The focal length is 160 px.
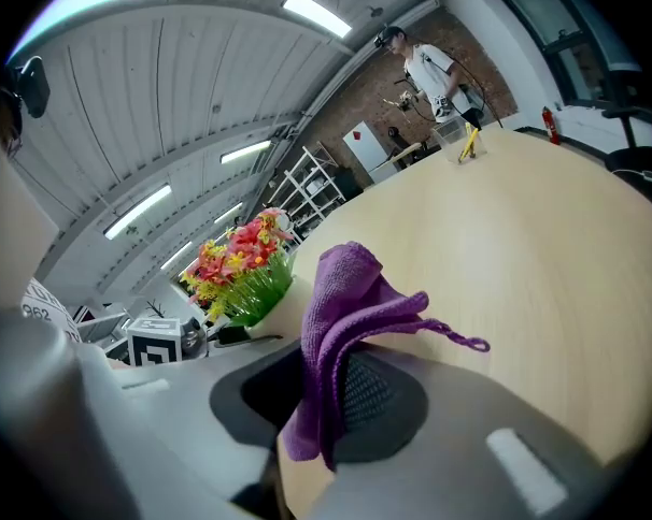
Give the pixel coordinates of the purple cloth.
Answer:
(344, 308)

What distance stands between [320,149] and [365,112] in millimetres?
1569

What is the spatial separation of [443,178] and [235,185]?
5414mm

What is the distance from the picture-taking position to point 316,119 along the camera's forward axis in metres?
3.399

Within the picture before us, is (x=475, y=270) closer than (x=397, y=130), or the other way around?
(x=475, y=270)

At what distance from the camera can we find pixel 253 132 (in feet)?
8.762

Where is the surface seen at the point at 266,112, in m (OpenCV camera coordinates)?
(-1.242, -3.115, 2.585)

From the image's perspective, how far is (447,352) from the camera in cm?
11.3

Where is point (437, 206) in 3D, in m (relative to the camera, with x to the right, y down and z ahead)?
(0.231, -0.110, 0.290)

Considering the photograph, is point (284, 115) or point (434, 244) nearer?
point (434, 244)

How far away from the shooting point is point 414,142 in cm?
269.1

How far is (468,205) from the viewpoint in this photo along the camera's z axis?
0.731ft

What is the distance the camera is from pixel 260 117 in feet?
8.645

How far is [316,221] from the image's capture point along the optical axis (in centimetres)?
552.7

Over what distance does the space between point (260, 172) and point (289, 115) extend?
2.112 metres

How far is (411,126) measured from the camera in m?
2.506

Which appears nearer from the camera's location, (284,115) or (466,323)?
(466,323)

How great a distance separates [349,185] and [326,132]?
1692 mm
